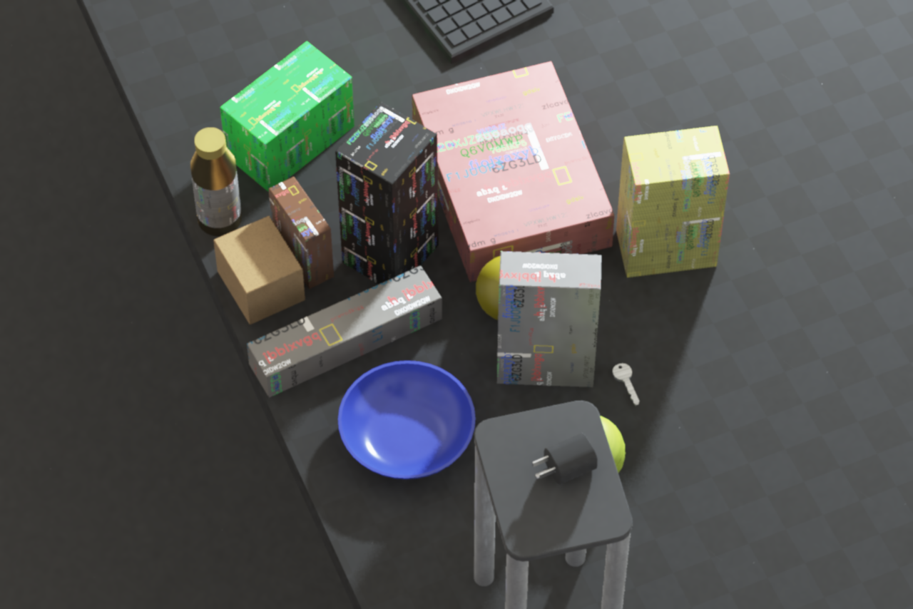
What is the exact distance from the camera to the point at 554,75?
9.370 feet

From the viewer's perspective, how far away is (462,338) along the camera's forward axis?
2744mm

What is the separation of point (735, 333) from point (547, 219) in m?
0.22

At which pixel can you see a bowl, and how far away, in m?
(406,419), 2.687 m

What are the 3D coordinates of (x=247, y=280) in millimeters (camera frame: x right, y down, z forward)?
(-205, -23, 2713)

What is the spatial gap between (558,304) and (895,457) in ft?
1.21

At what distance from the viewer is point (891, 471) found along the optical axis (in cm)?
265.9

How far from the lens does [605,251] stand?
2802 mm

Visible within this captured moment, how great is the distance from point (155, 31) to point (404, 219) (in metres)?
0.44

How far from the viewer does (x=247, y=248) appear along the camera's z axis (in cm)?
273.5

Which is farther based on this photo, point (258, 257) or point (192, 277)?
point (192, 277)

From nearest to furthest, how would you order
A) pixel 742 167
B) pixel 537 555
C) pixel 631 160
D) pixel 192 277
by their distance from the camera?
pixel 537 555
pixel 631 160
pixel 742 167
pixel 192 277

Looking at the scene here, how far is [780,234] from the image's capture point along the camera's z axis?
281.3 cm

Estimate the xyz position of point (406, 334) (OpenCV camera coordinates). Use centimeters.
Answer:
(-5.0, 2.9, 274.3)

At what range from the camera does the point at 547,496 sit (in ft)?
7.68

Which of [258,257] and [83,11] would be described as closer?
[258,257]

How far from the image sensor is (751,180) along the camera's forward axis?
2850mm

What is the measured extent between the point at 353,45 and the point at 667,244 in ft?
1.44

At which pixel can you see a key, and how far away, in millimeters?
(625, 378), 2713 millimeters
